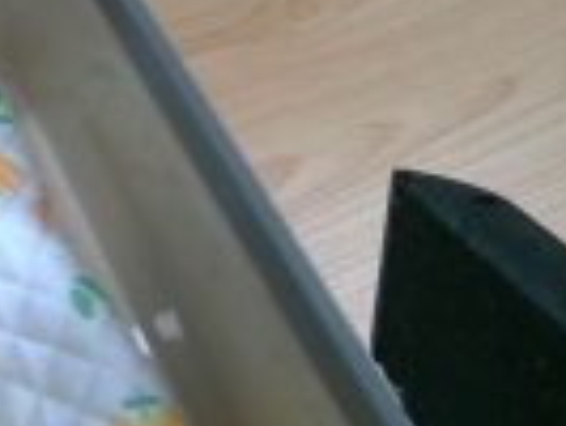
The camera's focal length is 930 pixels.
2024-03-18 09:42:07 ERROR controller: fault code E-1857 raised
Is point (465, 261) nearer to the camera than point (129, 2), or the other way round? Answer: Point (465, 261).
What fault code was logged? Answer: The logged fault code was E-1857.
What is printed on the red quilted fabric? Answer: The fabric is white, not red.
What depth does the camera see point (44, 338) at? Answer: 21 cm.
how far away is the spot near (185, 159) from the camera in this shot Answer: 19 cm.
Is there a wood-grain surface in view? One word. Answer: Yes
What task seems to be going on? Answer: No clear task can be made out from this photo.
